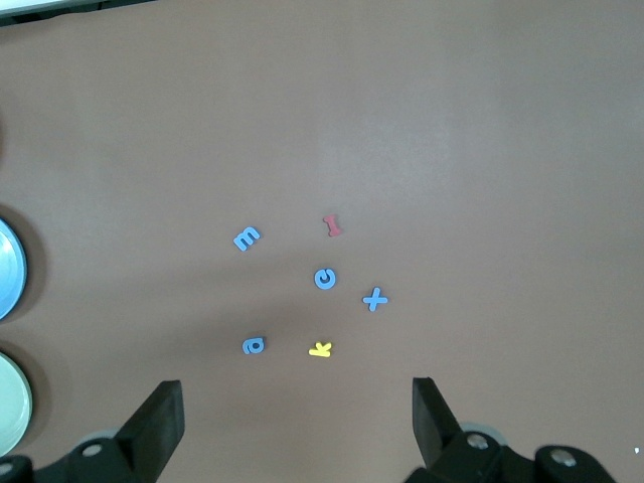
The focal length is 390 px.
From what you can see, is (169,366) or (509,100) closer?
(509,100)

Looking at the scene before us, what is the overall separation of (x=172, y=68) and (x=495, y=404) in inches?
28.29

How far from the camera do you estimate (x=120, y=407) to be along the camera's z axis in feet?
2.059

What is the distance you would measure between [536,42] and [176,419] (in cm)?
66.1

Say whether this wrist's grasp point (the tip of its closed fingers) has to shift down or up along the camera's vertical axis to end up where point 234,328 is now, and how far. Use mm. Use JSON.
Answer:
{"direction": "down", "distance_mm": 75}

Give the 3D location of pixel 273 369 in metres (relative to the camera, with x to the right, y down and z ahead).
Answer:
(-0.081, 0.201, 0.616)

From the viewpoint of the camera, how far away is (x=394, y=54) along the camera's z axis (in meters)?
0.569

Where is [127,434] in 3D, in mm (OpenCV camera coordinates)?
(-58, 56, 114)

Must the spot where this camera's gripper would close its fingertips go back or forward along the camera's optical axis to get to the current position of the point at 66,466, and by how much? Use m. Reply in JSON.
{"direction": "back", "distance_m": 0.066}

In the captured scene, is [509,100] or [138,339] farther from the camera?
[138,339]

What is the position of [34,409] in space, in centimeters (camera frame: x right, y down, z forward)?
(-47.5, 27.2, 63.2)

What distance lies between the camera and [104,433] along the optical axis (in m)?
0.631

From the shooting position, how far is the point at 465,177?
58.3cm

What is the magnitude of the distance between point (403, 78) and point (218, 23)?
28.4 cm

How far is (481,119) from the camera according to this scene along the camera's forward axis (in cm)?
57.4

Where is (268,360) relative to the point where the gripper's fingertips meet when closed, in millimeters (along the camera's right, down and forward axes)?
(-78, 126, 451)

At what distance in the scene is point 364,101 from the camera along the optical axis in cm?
57.6

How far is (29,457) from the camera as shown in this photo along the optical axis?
25.07 inches

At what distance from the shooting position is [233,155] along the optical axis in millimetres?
587

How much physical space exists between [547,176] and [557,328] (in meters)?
0.235

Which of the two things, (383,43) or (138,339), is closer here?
(383,43)

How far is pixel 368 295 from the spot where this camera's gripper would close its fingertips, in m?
0.447

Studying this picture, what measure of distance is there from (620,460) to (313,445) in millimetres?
490

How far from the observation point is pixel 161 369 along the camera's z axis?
62.0 centimetres

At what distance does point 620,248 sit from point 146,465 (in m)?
0.692
